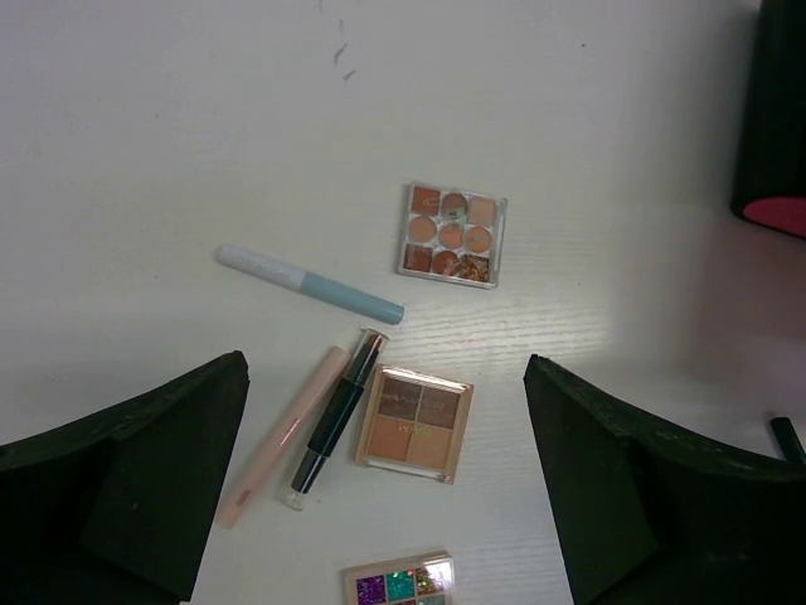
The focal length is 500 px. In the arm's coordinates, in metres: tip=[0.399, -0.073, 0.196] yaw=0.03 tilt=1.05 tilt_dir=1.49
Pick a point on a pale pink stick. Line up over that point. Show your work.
Pale pink stick: at (329, 372)
Spot straight below the gripper: (348, 376)
Error right in the picture: about -0.012 m
Error up in the picture: about 0.003 m
Picture right, in the arm's axes = (cos(yaw), sin(yaw)) = (cos(0.03), sin(0.03)) = (1.000, 0.030)
Picture up, in the arm's axes = (-sin(yaw), cos(yaw)) = (-0.030, 1.000)
Move = error right * picture right + error up * picture up = -0.012 * (1.000, 0.030) + 0.003 * (-0.030, 1.000) = (-0.012, 0.003) m
New position = tip + move = (0.399, -0.073) + (-0.012, 0.003) = (0.387, -0.070) m
Distance to move = sqrt((-0.012)^2 + 0.003^2) = 0.012 m
Lined up before the move (within 0.02 m)? 0.012 < 0.02, so yes
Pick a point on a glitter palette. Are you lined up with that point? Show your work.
Glitter palette: at (418, 580)
Spot straight below the gripper: (348, 376)
Error right in the picture: about 0.048 m
Error up in the picture: about -0.133 m
Picture right, in the arm's axes = (cos(yaw), sin(yaw)) = (cos(0.03), sin(0.03)) = (1.000, 0.030)
Picture up, in the arm's axes = (-sin(yaw), cos(yaw)) = (-0.030, 1.000)
Move = error right * picture right + error up * picture up = 0.048 * (1.000, 0.030) + (-0.133) * (-0.030, 1.000) = (0.052, -0.132) m
New position = tip + move = (0.399, -0.073) + (0.052, -0.132) = (0.451, -0.205) m
Distance to move = sqrt(0.052^2 + (-0.132)^2) = 0.142 m
Lined up (within 0.02 m)? 0.142 >= 0.02, so no
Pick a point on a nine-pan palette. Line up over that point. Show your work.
Nine-pan palette: at (451, 238)
Spot straight below the gripper: (348, 376)
Error right in the picture: about 0.070 m
Error up in the picture: about 0.094 m
Picture right, in the arm's axes = (cos(yaw), sin(yaw)) = (cos(0.03), sin(0.03)) = (1.000, 0.030)
Picture up, in the arm's axes = (-sin(yaw), cos(yaw)) = (-0.030, 1.000)
Move = error right * picture right + error up * picture up = 0.070 * (1.000, 0.030) + 0.094 * (-0.030, 1.000) = (0.067, 0.096) m
New position = tip + move = (0.399, -0.073) + (0.067, 0.096) = (0.466, 0.023) m
Distance to move = sqrt(0.067^2 + 0.096^2) = 0.117 m
Lined up before the move (within 0.02 m)? 0.117 >= 0.02, so no
